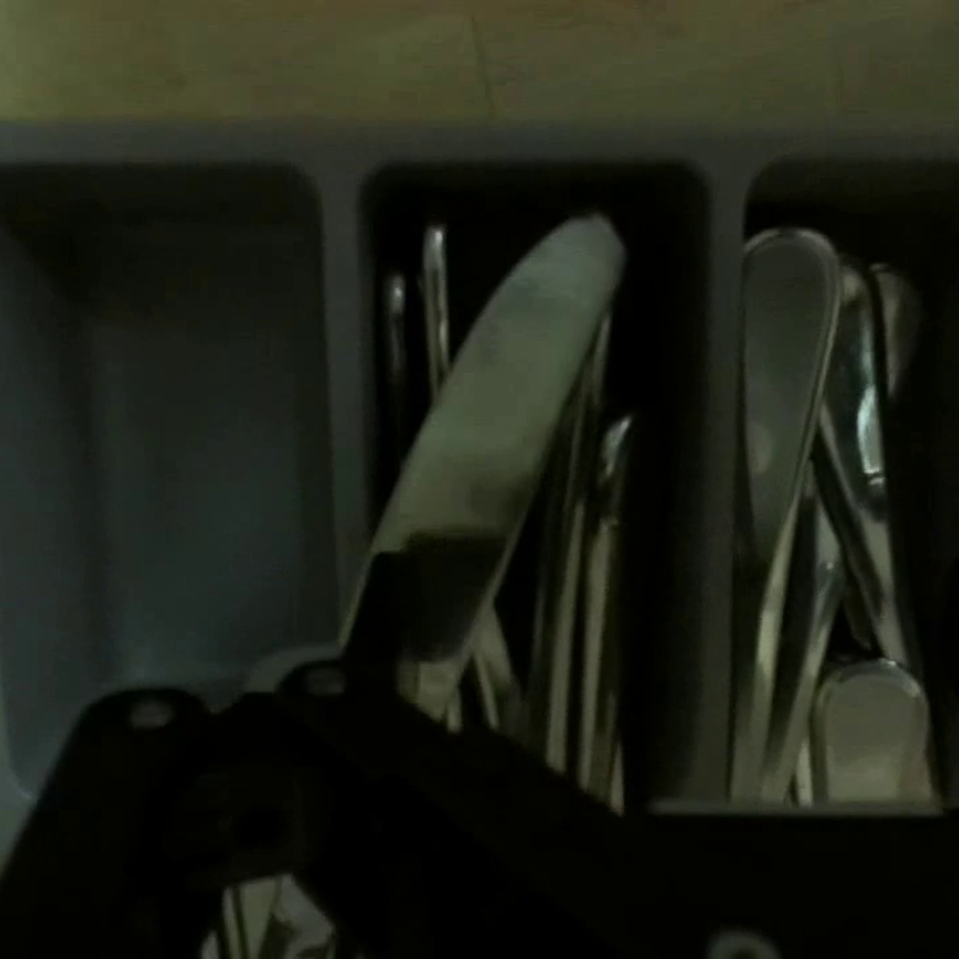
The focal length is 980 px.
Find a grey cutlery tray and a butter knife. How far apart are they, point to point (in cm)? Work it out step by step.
Grey cutlery tray: at (145, 426), depth ≈ 20.6 cm
Butter knife: at (505, 385), depth ≈ 15.5 cm
Gap in the image plane ≈ 7.5 cm
Depth gap = 20.6 − 15.5 = 5.1 cm
Distance = √(gap in the image plane² + depth gap²) = √(7.5² + 5.1²) = 9.1 cm
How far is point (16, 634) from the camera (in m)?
0.176
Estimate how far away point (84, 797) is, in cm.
9.4
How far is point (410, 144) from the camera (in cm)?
15.8
